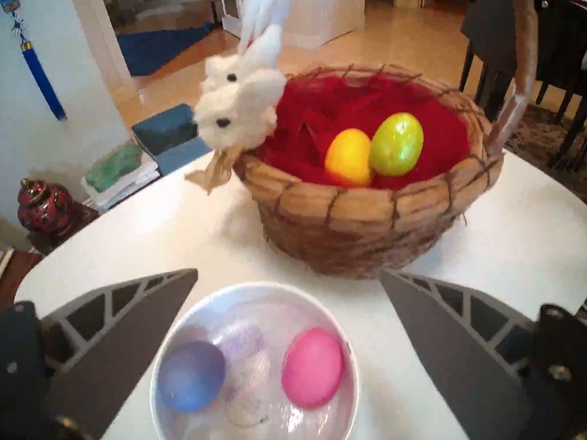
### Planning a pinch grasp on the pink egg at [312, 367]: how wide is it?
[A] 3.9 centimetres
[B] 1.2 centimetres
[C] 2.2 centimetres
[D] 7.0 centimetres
[A]

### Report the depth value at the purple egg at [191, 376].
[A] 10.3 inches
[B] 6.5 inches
[B]

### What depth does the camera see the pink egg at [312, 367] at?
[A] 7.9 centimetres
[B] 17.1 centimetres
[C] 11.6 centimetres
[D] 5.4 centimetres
[B]

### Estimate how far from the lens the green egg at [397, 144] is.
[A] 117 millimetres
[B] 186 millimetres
[B]

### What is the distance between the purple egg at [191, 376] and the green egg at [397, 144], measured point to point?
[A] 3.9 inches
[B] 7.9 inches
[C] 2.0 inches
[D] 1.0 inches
[B]

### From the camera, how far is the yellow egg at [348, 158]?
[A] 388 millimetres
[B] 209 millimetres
[B]

